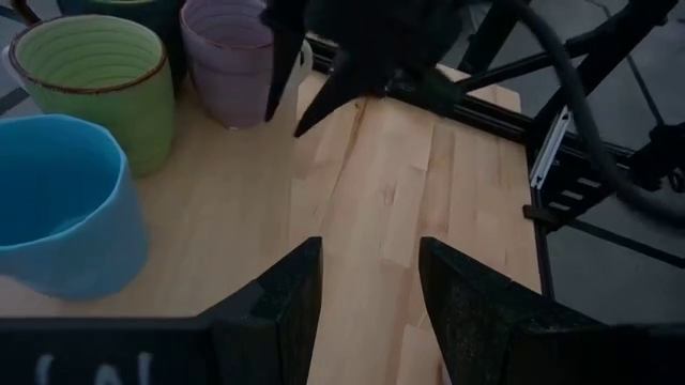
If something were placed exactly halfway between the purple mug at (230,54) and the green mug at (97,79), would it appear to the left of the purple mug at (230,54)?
yes
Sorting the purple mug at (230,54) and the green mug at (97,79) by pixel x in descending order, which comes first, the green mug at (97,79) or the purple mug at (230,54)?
the purple mug
